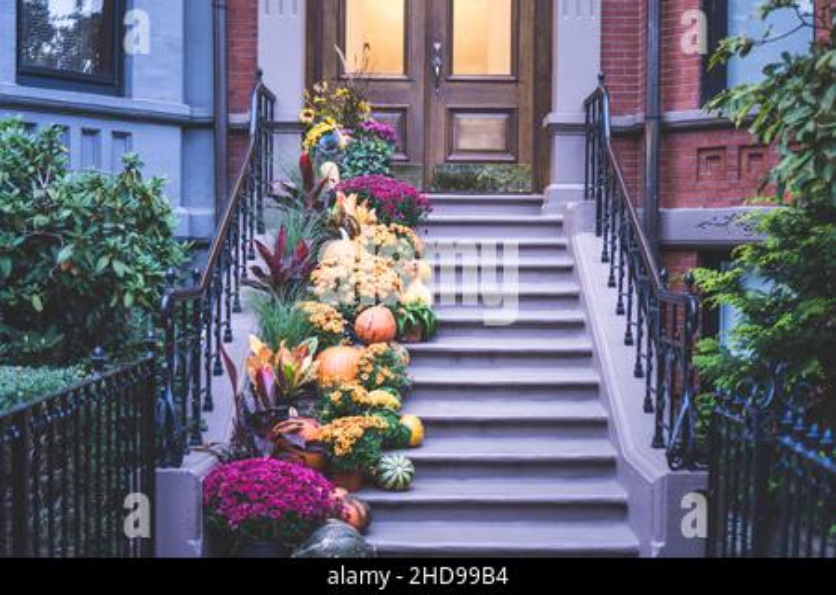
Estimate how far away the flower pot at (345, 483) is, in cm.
681.2
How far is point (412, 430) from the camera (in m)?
7.176
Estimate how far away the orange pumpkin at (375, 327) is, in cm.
788.7
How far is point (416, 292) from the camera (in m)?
8.297
